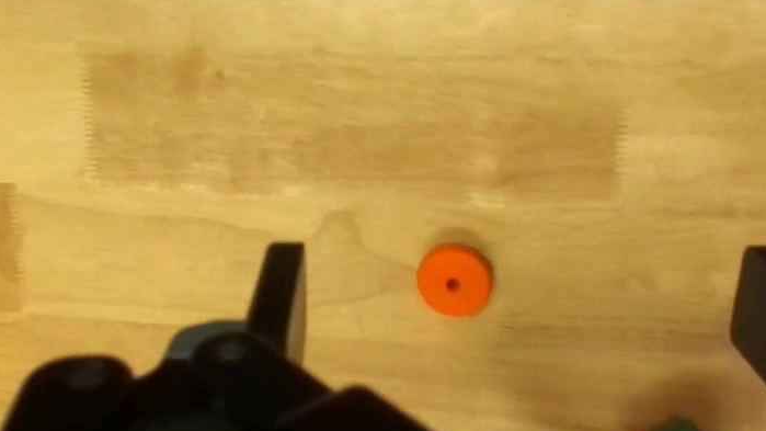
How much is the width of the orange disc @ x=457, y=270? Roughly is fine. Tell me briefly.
The width of the orange disc @ x=457, y=270 is 4 cm.
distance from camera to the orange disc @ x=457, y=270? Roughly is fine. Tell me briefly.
Along the camera's viewing axis, the orange disc @ x=457, y=270 is 40 cm out.
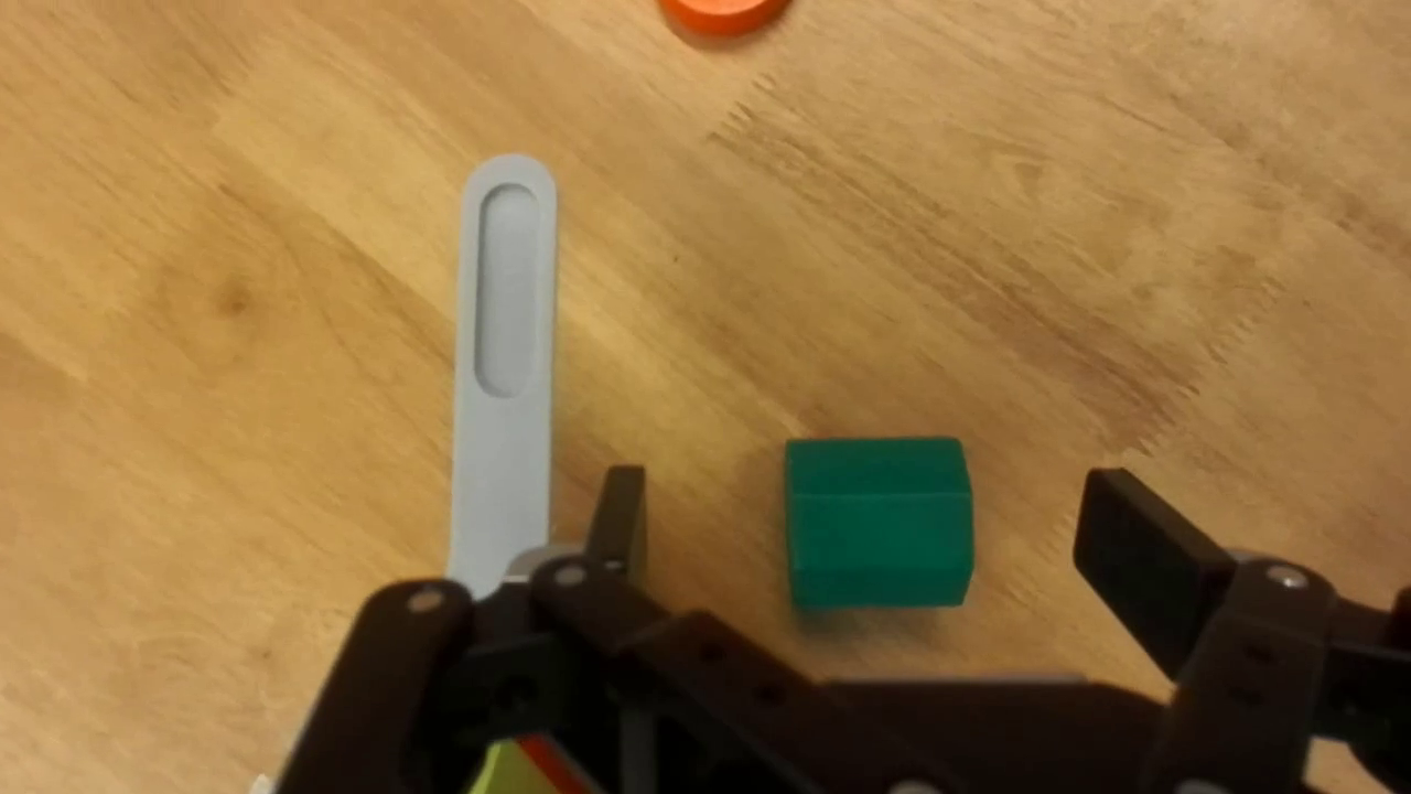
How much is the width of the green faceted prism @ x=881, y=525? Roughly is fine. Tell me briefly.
The width of the green faceted prism @ x=881, y=525 is 4 cm.
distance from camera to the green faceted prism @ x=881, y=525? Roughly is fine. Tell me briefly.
Along the camera's viewing axis, the green faceted prism @ x=881, y=525 is 17 cm out.
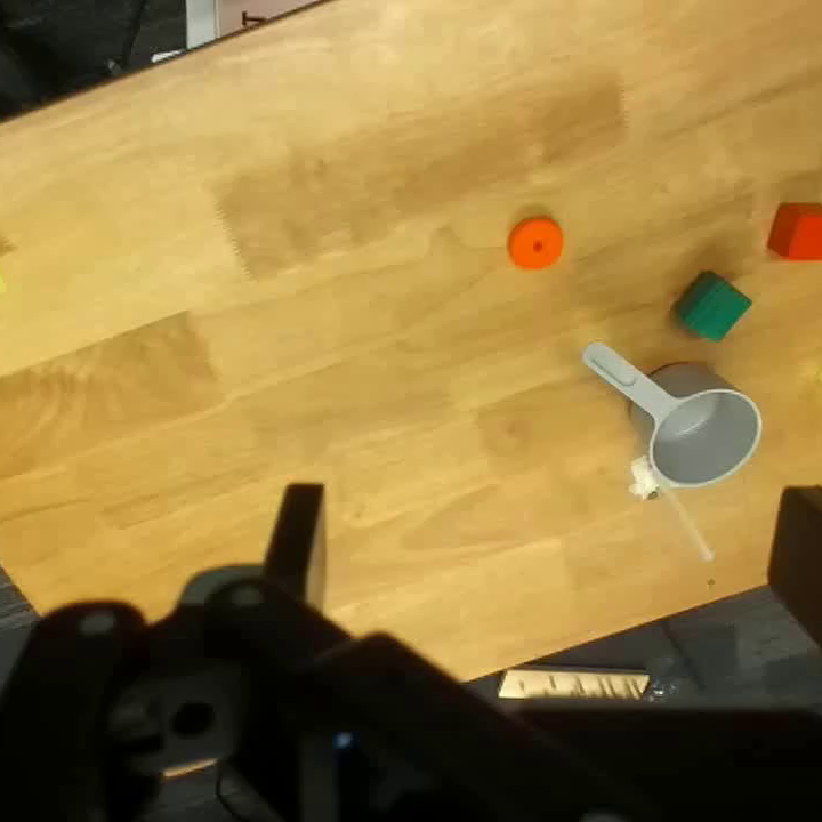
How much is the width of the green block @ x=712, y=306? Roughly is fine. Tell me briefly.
The width of the green block @ x=712, y=306 is 4 cm.
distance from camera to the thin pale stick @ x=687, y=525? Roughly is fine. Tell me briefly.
Along the camera's viewing axis, the thin pale stick @ x=687, y=525 is 70 cm out.
